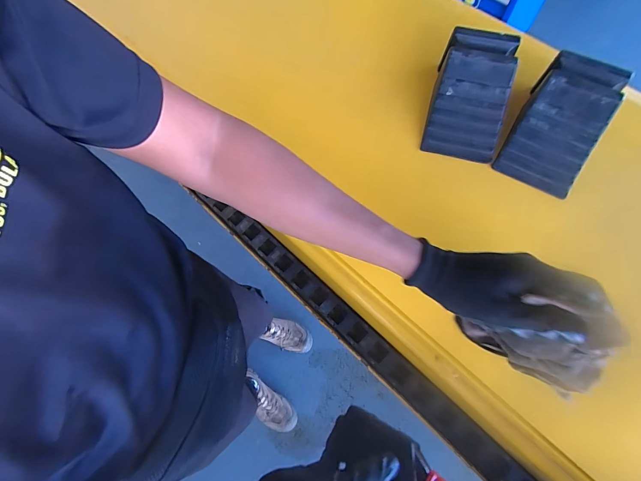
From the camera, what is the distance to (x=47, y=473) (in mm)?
223

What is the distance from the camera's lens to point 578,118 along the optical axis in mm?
435

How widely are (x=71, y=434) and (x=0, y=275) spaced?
0.452 feet

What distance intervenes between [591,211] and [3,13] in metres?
0.594

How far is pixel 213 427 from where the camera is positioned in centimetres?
45.0

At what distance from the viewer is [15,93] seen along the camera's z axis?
196 mm

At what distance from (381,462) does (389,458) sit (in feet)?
0.038

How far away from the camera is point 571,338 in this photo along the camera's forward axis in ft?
0.957

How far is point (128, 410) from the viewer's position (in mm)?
312

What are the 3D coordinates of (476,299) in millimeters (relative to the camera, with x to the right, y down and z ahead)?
(144, 54, 309)

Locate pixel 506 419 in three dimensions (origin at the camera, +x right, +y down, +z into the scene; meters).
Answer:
(0.223, 0.214, 0.401)

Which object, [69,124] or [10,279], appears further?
[69,124]

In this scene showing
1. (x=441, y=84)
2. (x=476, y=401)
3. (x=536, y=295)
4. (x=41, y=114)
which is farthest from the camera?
(x=441, y=84)

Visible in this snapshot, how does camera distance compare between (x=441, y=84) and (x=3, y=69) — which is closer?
(x=3, y=69)

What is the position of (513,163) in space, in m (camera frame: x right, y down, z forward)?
(0.264, -0.105, 0.459)

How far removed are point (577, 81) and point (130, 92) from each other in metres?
0.515

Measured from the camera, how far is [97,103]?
23.4 centimetres

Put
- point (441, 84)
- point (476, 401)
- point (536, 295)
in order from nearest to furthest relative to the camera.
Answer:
point (536, 295) → point (476, 401) → point (441, 84)

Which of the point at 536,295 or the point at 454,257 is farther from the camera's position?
the point at 454,257

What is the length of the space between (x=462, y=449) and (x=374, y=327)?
0.198 meters

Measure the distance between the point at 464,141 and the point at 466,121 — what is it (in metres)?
0.028

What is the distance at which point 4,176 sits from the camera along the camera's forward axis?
197 mm

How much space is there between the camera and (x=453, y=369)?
0.418m
